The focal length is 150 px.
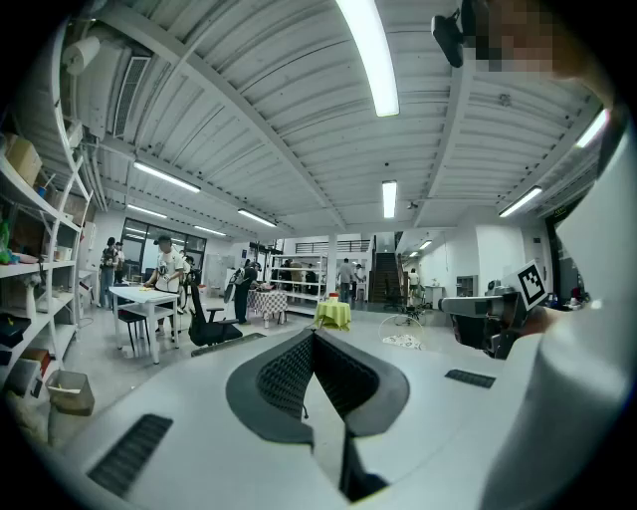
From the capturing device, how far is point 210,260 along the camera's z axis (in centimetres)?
518.4

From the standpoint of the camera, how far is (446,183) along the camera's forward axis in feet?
6.61

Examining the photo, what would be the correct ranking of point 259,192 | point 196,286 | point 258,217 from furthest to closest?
point 258,217 > point 259,192 > point 196,286

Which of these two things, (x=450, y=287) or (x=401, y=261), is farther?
(x=401, y=261)

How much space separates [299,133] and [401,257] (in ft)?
18.51

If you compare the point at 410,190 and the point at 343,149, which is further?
the point at 410,190

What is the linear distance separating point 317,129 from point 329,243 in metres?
3.43

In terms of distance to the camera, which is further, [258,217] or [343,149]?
[258,217]

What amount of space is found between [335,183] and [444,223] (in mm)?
3386

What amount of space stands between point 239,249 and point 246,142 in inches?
193.22

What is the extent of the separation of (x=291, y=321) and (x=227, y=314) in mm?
1750

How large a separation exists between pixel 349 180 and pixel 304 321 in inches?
136.53

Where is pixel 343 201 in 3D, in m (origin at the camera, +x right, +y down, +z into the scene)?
(0.657, -1.199, 3.208)

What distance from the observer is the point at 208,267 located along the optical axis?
5135mm

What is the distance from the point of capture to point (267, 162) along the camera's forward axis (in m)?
2.09

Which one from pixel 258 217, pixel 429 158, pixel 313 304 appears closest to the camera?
pixel 429 158

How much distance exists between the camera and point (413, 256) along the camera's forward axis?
522.3cm

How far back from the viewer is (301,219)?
439.6cm

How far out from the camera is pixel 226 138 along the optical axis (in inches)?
60.49

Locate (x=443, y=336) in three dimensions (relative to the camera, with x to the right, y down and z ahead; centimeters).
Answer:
(274.5, 172.4, 237.8)

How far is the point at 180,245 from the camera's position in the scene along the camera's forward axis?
4.46 meters

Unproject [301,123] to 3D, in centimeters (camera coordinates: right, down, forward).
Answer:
(-15.2, -152.2, 139.1)

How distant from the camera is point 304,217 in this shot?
4.24 meters
